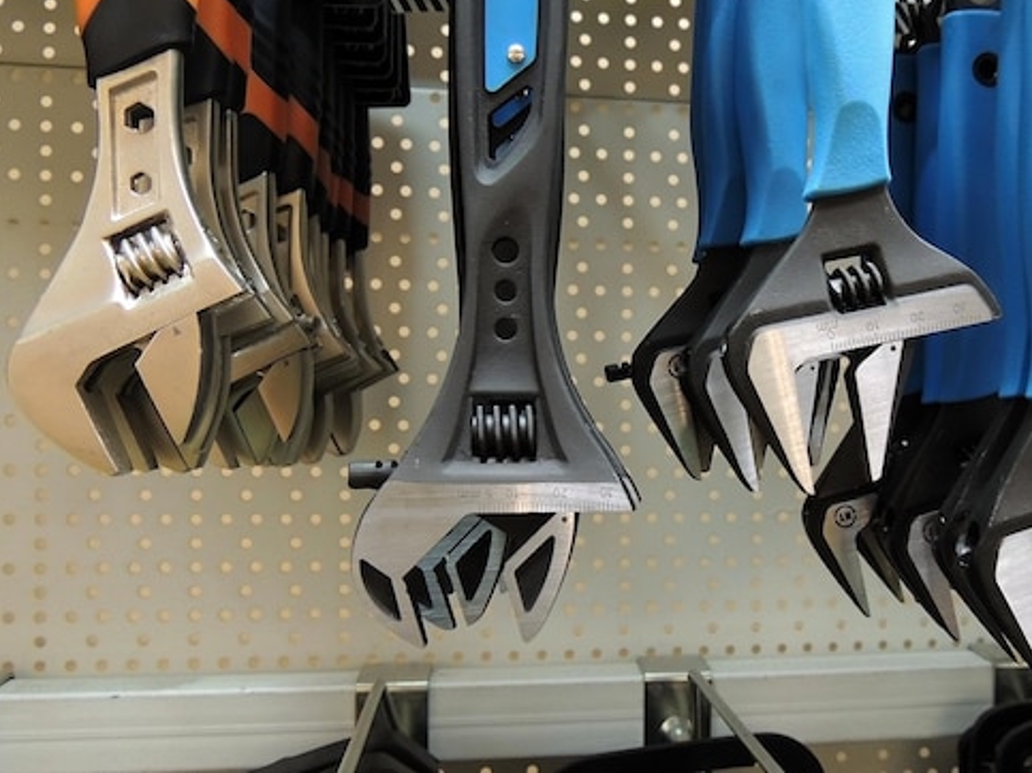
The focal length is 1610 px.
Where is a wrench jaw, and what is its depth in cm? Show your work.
Position in the image: (120, 270)
Edge pixels: (73, 453), (176, 52)
Size in the image = √((176 - 73)² + (453 - 52)²) = 414 px
Physical size ≈ 11.0 cm
Distance from the camera = focal length × physical size / size in the image = 1610 × 11.0 / 414 = 42.8 cm
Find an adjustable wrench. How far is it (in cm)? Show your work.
Position in the image: (968, 346)
Edge pixels: (930, 616), (986, 9)
Size in the image = √((986 - 930)² + (616 - 9)²) = 610 px
Physical size ≈ 19.4 cm
Distance from the camera = focal length × physical size / size in the image = 1610 × 19.4 / 610 = 51.2 cm
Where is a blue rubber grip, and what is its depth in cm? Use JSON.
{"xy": [1011, 184], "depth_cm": 48.4}
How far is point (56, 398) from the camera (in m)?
0.424
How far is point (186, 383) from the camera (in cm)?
42.5
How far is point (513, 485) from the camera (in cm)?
43.1
